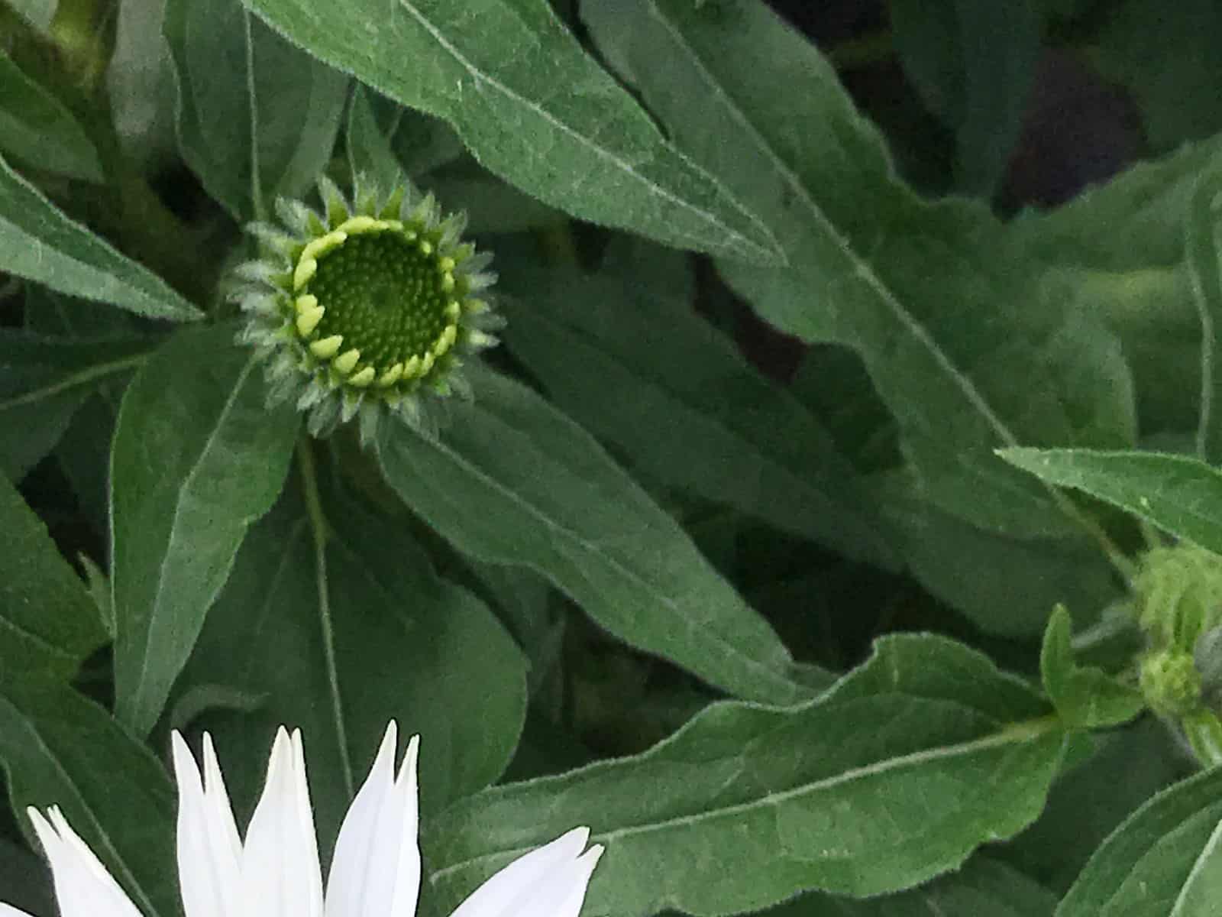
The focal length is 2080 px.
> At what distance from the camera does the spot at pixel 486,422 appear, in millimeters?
Roughly 267mm
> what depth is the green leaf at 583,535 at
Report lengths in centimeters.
Roughly 25.9cm
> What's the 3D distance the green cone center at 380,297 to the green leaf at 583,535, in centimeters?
Roughly 4.2cm
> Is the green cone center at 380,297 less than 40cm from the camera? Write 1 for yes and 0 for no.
1
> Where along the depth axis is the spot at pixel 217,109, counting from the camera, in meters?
Roughly 0.255m
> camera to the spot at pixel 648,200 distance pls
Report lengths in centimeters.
Roughly 22.2cm
